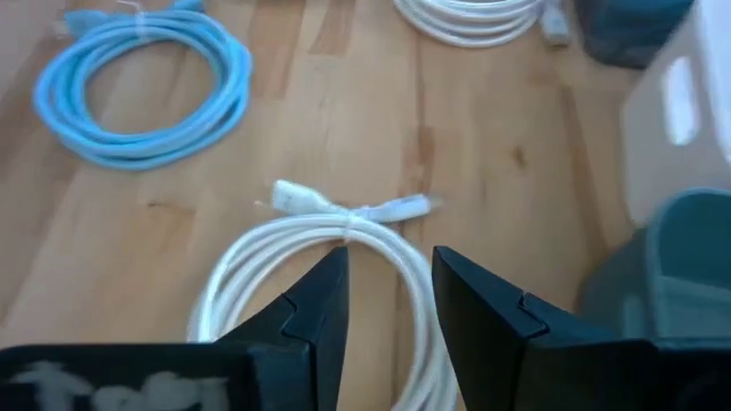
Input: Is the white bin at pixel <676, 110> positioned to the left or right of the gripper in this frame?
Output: Right
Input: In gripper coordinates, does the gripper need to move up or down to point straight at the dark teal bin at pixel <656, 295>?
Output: Down
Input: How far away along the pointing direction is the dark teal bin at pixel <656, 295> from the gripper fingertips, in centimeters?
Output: Around 2.5 centimeters
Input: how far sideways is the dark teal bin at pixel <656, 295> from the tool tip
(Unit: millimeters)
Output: 102 millimeters right
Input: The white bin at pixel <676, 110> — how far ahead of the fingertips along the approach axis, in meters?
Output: Around 0.115 meters
